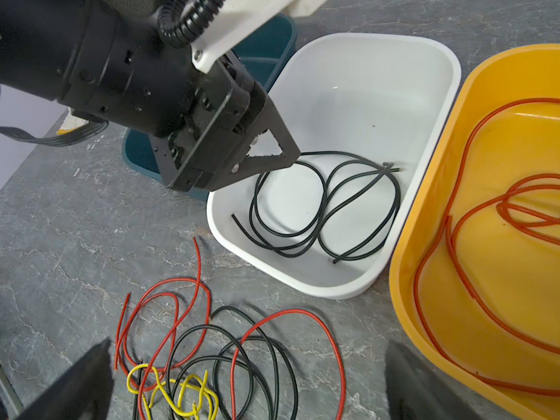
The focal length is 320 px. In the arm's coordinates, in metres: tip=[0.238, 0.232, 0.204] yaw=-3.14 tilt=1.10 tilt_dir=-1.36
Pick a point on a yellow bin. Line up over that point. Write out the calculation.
Yellow bin: pixel (496, 324)
Going straight down, the gripper lands at: (338, 389)
Offset right in the image ~ 0.116 m
Offset up in the image ~ 0.034 m
Image right, in the arm's axes = (cos(yaw), sin(yaw)) = (cos(-3.14), sin(-3.14)) = (-1.000, -0.002)
Image up, in the arm's axes = (-sin(yaw), cos(yaw)) = (0.002, -1.000)
Move = offset right * image right + offset up * image up = 0.116 * (-1.000, -0.002) + 0.034 * (0.002, -1.000) = (-0.116, -0.034) m
New position = tip + move = (0.238, 0.232) + (-0.116, -0.034) = (0.122, 0.198) m
Distance to move = sqrt((-0.116)**2 + (-0.034)**2) = 0.121 m
Lined up already (within 0.02 m)? 0.121 >= 0.02, so no
